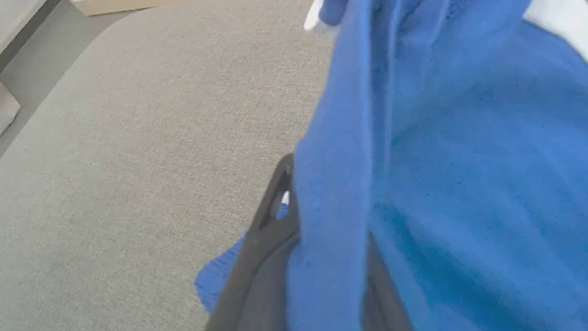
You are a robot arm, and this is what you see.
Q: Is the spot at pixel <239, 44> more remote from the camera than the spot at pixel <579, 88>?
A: yes
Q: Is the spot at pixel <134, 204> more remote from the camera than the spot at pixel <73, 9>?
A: no
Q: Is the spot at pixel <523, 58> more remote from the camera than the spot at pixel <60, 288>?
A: no
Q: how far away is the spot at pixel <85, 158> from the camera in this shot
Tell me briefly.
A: Maybe 416 millimeters.
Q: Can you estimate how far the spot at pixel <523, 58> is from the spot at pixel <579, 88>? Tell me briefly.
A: Around 22 millimeters, point to point.
